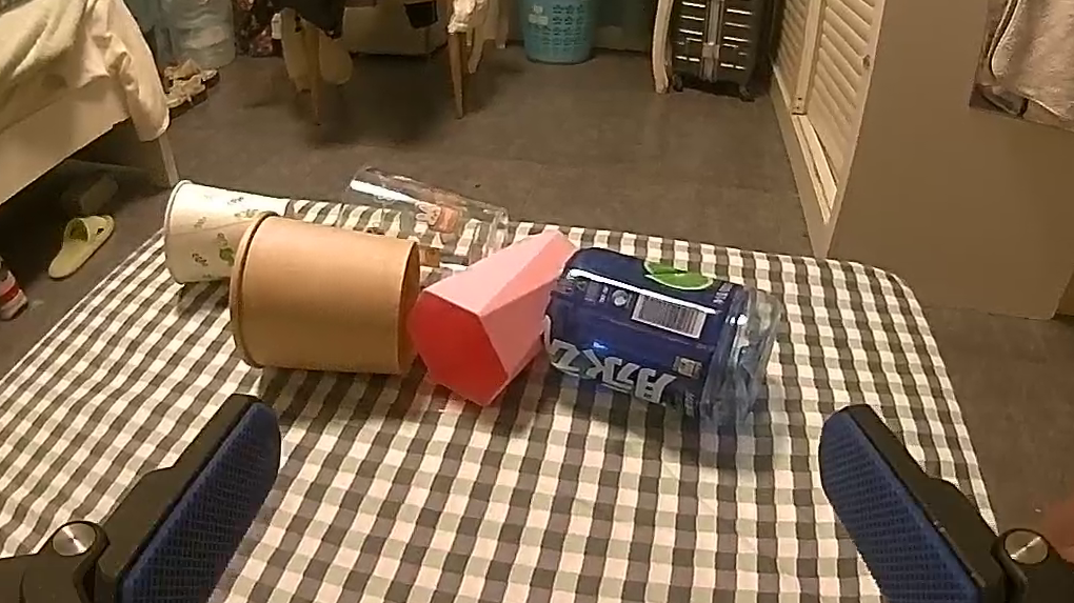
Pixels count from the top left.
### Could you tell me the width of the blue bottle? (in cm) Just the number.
6.7

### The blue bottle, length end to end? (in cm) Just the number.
11.1

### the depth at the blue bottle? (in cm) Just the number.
30.2

